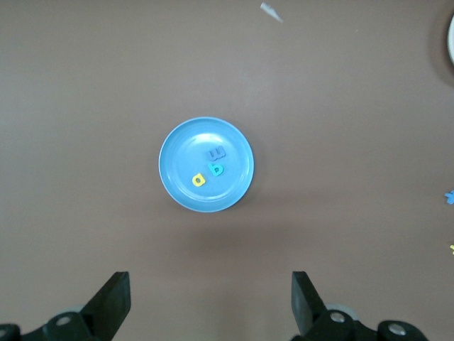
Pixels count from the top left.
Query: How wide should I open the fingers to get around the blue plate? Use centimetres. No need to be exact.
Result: 20 centimeters
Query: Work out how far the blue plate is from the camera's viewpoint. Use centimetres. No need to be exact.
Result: 58 centimeters
